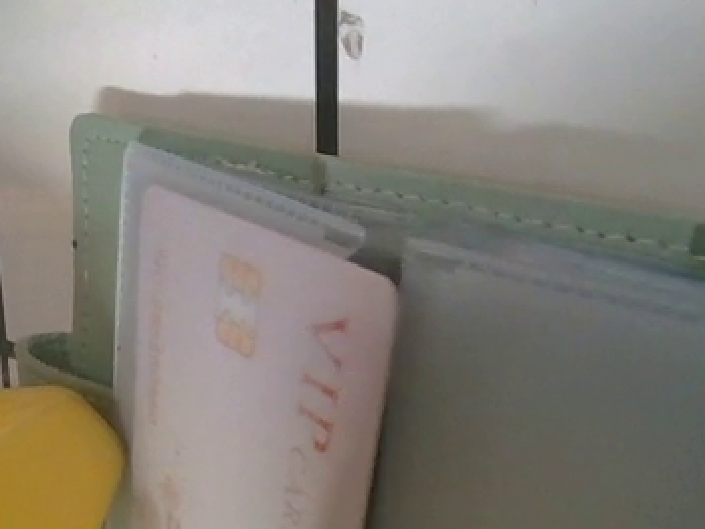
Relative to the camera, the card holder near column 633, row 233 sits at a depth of 8 centimetres.
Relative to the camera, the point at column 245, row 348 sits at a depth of 10 centimetres.
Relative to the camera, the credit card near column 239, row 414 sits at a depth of 10 centimetres.
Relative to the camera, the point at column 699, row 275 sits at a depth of 8 centimetres.
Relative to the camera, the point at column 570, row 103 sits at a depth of 8 centimetres.
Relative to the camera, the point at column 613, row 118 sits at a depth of 8 centimetres.
